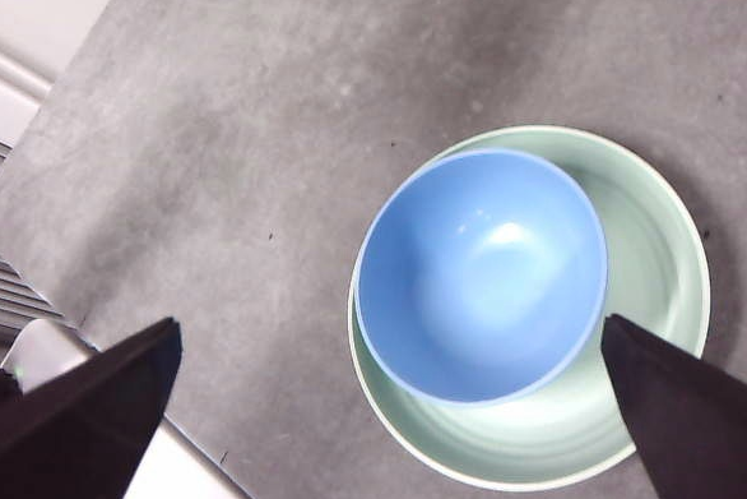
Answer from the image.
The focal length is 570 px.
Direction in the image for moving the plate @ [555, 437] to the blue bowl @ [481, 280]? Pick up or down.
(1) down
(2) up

(2)

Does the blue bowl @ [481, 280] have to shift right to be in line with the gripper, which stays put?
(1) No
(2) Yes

(1)

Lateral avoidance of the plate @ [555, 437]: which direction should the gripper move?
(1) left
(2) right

(1)

